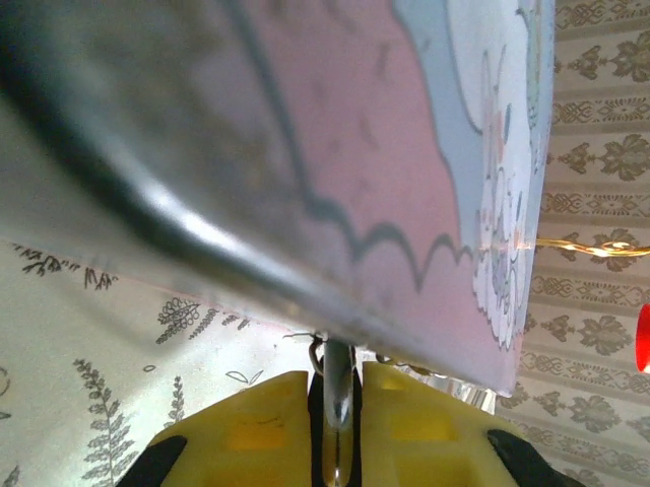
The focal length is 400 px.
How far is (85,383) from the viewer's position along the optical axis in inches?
3.35

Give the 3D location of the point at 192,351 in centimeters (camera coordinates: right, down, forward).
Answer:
(-3.8, 3.0, 11.0)

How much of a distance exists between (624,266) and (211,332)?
693 millimetres

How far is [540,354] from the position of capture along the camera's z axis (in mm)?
687

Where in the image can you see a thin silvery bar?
[334,427]

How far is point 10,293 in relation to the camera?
0.072m

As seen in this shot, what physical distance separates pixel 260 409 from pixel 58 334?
45 millimetres

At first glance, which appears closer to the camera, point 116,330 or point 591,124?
point 116,330

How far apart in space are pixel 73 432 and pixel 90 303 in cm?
2.8

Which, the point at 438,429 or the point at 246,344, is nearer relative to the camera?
the point at 438,429

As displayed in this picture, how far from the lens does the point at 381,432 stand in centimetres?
6.4

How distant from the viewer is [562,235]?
644 millimetres

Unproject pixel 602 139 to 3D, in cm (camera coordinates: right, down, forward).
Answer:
(41.8, -15.9, 59.6)

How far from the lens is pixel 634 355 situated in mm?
612

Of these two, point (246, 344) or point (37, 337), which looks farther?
point (246, 344)

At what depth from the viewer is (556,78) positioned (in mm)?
615

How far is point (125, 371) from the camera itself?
0.093 metres
